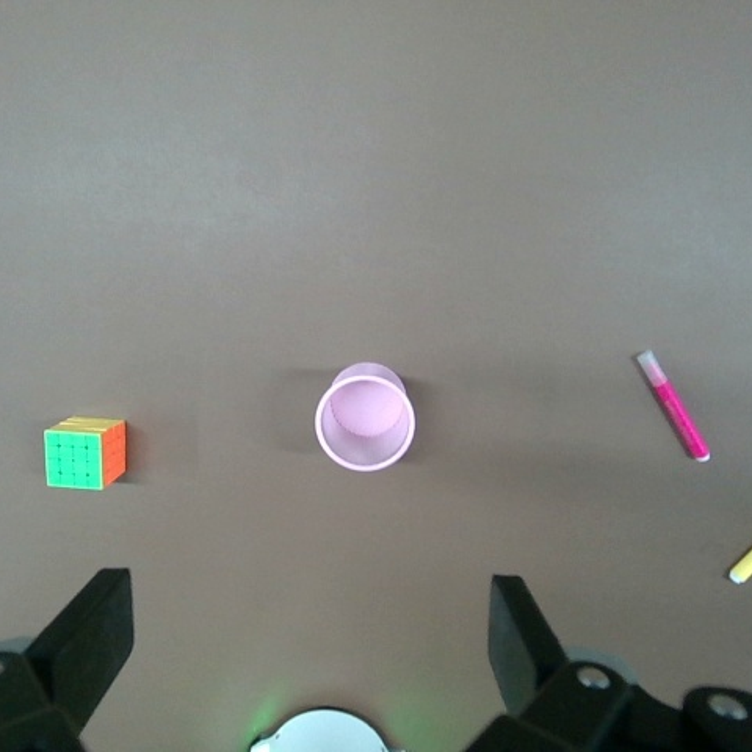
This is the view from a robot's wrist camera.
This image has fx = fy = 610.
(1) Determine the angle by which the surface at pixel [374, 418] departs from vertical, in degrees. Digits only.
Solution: 85
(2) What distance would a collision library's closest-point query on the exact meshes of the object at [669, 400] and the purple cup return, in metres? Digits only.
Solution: 0.234
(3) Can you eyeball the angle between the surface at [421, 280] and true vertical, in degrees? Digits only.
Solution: 90
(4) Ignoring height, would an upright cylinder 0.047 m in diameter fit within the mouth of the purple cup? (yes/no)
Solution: yes
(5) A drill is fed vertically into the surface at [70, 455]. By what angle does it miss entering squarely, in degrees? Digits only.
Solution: 1
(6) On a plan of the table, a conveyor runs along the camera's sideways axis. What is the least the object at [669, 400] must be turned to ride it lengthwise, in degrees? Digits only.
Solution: 58
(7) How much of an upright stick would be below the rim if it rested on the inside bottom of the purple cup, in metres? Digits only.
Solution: 0.090
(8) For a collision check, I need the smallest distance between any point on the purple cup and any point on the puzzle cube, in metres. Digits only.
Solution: 0.220
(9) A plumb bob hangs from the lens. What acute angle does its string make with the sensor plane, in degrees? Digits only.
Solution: 81
